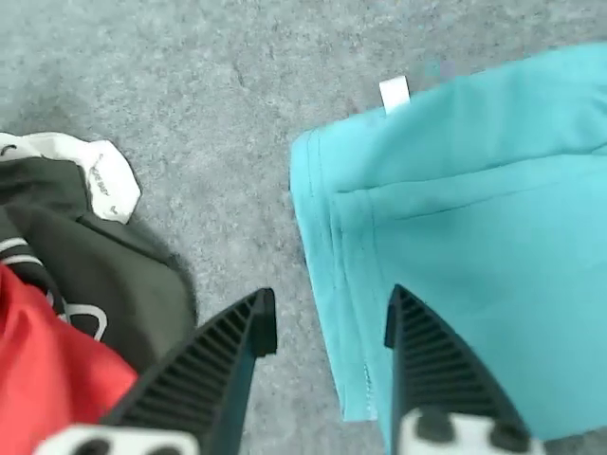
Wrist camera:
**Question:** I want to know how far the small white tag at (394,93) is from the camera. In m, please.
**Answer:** About 0.233 m.

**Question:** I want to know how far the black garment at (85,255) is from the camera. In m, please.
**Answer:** About 0.229 m.

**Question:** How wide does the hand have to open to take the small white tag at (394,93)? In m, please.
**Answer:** About 0.015 m.

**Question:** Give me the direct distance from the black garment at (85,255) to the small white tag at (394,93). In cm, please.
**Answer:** About 18.7 cm.

